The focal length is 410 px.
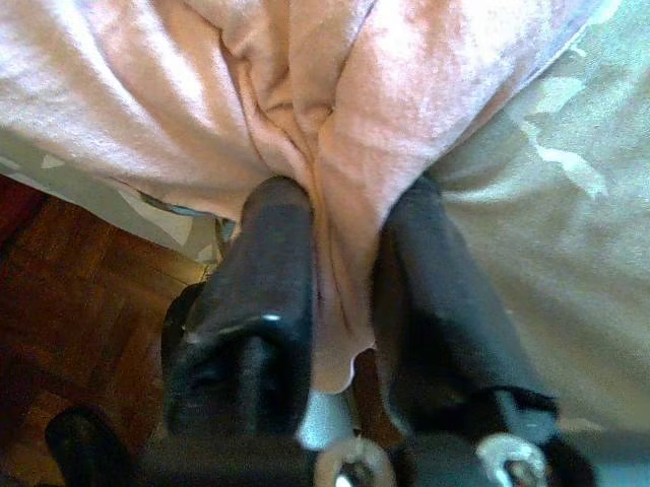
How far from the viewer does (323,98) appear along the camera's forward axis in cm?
7.5

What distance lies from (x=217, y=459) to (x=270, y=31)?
0.07 m

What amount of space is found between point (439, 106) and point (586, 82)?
38 millimetres

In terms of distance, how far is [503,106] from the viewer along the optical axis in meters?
0.08

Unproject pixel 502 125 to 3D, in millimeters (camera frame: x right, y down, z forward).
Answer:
(36, -23, 82)

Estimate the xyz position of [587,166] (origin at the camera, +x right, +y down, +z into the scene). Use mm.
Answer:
(53, -14, 81)

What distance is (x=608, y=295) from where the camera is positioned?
0.08m

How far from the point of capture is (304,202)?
74mm

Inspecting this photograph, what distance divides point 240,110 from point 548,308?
7.8cm

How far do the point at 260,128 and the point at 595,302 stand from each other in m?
0.08

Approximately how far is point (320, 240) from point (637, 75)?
7.1 centimetres

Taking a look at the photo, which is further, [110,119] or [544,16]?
[110,119]

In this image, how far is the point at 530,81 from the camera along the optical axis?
77 millimetres

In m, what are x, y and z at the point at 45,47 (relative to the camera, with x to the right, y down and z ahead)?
(-0.059, -0.040, 0.085)

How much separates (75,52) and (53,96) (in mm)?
11

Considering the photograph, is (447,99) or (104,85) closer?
(447,99)

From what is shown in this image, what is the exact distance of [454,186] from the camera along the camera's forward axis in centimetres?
8.6

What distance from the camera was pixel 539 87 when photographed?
0.08 m

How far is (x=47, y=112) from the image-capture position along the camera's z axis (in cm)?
8.8

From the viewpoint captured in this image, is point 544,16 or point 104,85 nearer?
point 544,16

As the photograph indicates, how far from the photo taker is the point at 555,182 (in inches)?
3.18
